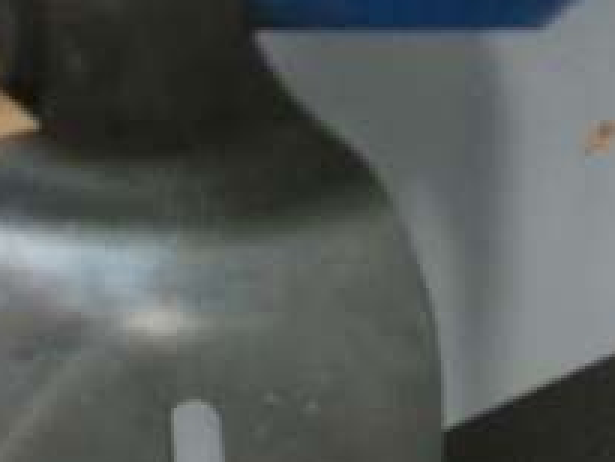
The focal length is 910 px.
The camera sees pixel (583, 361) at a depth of 156 millimeters.
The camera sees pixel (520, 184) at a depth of 139 millimeters.
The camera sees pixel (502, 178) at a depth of 138 millimeters.
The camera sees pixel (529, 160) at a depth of 137 millimeters.
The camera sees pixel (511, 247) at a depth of 144 millimeters.
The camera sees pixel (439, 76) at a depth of 129 millimeters.
